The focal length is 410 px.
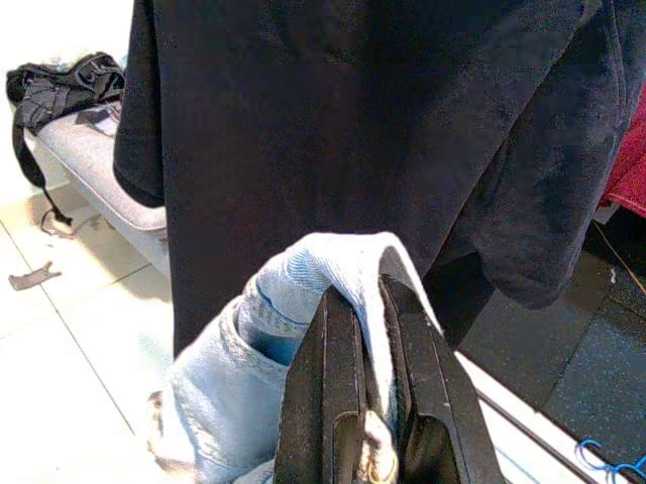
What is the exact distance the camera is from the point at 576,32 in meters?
0.270

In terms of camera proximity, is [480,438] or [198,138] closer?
[480,438]

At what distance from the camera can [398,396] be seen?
0.072m

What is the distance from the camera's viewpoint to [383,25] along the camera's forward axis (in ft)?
0.934

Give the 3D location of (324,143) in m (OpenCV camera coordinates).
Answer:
(0.000, -0.080, 0.341)

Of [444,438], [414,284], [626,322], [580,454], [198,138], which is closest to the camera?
[444,438]

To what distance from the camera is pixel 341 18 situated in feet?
0.936

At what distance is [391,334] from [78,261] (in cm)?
118.6

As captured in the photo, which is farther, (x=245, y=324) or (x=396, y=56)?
(x=396, y=56)

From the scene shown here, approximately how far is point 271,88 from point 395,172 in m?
0.123

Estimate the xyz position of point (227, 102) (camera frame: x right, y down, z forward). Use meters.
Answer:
(-0.078, -0.110, 0.322)

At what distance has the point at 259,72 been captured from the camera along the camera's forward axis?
310 millimetres

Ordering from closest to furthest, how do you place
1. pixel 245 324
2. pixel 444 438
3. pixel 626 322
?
pixel 444 438
pixel 245 324
pixel 626 322

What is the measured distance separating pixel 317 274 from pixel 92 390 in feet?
3.017

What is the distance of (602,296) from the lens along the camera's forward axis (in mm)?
1076

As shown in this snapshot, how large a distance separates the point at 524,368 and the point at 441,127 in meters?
0.799

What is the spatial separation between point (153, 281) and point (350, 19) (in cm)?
90.5

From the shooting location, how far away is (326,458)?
0.061 meters

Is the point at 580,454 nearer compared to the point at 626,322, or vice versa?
the point at 580,454

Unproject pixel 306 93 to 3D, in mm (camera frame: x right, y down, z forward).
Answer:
(-15, -115, 318)

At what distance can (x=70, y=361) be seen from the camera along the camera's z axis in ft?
2.816

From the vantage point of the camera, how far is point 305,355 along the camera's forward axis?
7.8 cm

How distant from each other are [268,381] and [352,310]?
5.5 cm
